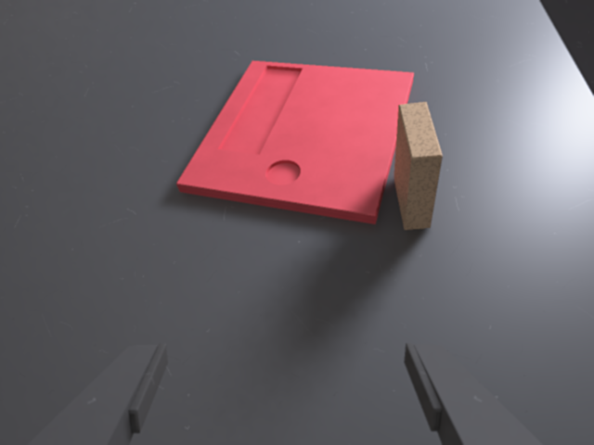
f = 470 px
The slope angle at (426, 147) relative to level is 0°.
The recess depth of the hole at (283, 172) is 0.003 meters.
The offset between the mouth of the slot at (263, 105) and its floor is 0.004 meters.
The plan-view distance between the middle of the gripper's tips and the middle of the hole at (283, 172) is 0.189 meters.
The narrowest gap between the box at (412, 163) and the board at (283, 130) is 0.004 meters.
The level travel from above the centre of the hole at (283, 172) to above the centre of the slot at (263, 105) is 0.081 meters.
